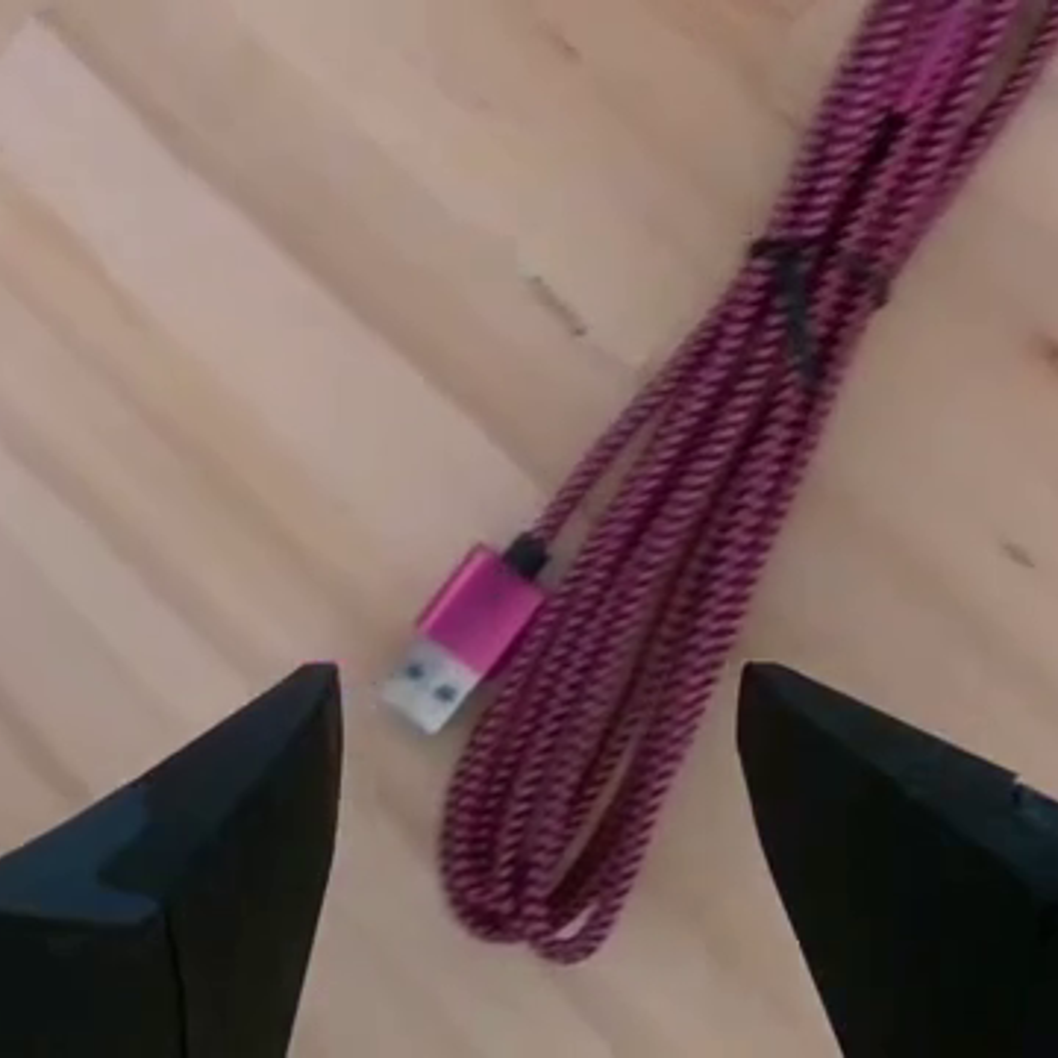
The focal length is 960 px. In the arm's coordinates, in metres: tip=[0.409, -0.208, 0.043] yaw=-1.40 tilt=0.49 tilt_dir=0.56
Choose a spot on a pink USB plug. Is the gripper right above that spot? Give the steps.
Pink USB plug: pixel (480, 612)
Spot straight below the gripper: (578, 679)
Offset right in the image ≈ -0.016 m
Offset up in the image ≈ 0.010 m
Image right, in the arm's axes = (cos(yaw), sin(yaw)) = (cos(-1.40), sin(-1.40)) = (0.170, -0.985)
Image up, in the arm's axes = (-sin(yaw), cos(yaw)) = (0.985, 0.170)
Move = offset right · image right + offset up · image up = -0.016 · (0.170, -0.985) + 0.010 · (0.985, 0.170) = (0.007, 0.017) m
Goal = tip + move = (0.409, -0.208) + (0.007, 0.017) = (0.416, -0.191) m
Length of the move = √(0.007² + 0.017²) = 0.018 m
Lined up (within 0.02 m)? 0.018 < 0.02, so yes
